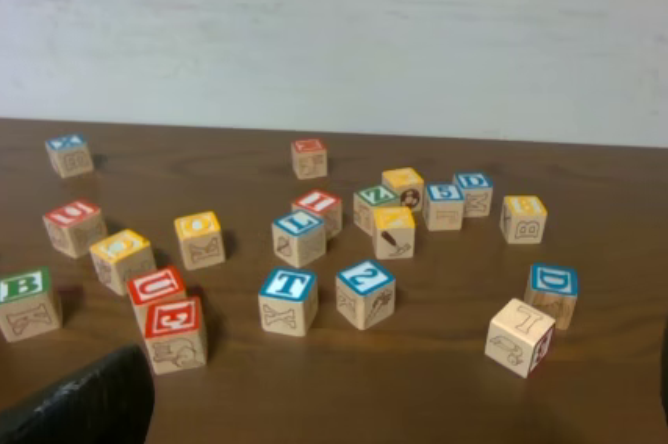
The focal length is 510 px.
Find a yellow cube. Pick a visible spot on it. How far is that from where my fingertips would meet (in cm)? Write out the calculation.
Where the fingertips would meet: pixel (402, 393), depth ~ 9.5 cm
Yellow cube: pixel (119, 260), depth ~ 34.2 cm
Ahead = object depth - fingertip depth = 34.2 - 9.5 = 24.7 cm
Right of the fingertips ~ -19.2 cm
Down from the fingertips ~ 0.1 cm
Total distance = sqrt(ahead**2 + right**2 + down**2) = sqrt(24.7**2 + (-19.2)**2 + 0.1**2) = 31.3 cm
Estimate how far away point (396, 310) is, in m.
0.358
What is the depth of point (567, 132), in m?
0.628
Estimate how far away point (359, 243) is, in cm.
42.2
